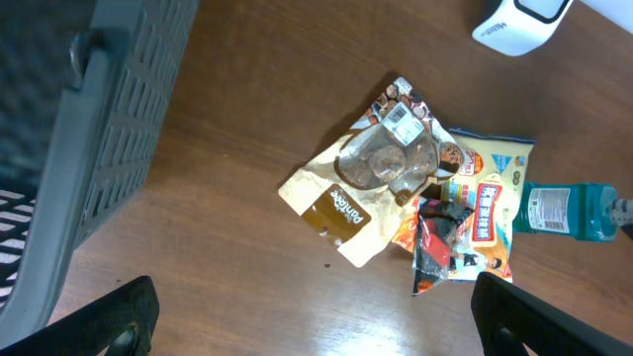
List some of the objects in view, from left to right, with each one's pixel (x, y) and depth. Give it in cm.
- gray plastic basket: [135, 88], 21.6 cm
- brown and beige snack bag: [357, 193], 41.9 cm
- red and black snack wrapper: [438, 222], 43.7 cm
- white plastic device: [511, 28], 42.5 cm
- teal bottle: [585, 212], 40.9 cm

